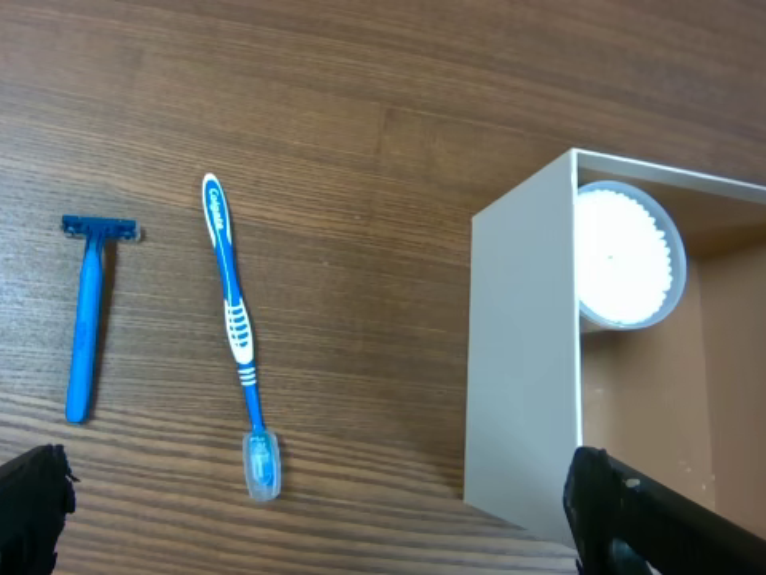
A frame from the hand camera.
<question>What's the distance from the claw tips to the blue toothbrush at [260, 446]?</question>
<answer>about 190 mm</answer>
<question>In 3D, how far are the fingertips from the blue razor at [104, 230]?</question>
<answer>about 237 mm</answer>
<question>How far into the scene is the box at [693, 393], counting from the camera?</question>
<answer>about 357 mm</answer>
<question>Is the box leftward or rightward of the gripper?</question>
<answer>right</answer>
